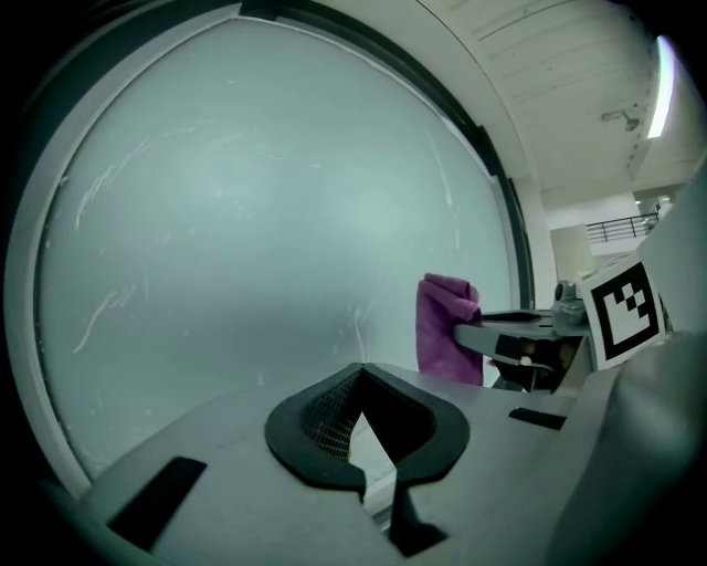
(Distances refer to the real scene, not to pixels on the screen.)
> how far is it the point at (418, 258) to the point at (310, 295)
Roughly 21.1 cm in a straight line.
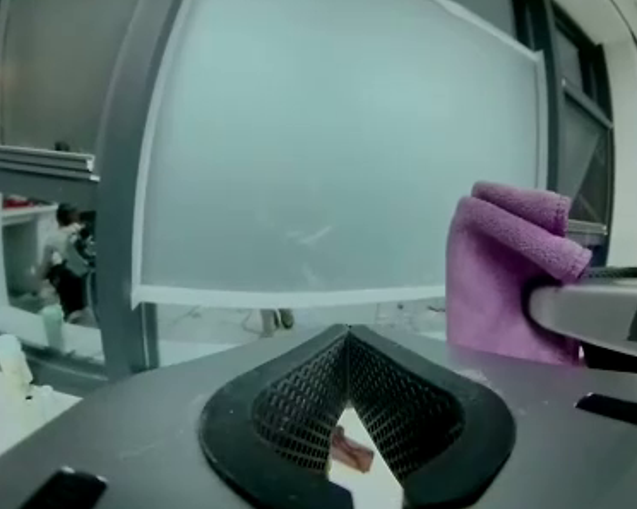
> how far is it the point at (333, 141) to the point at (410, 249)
Roughly 45.0 cm in a straight line.
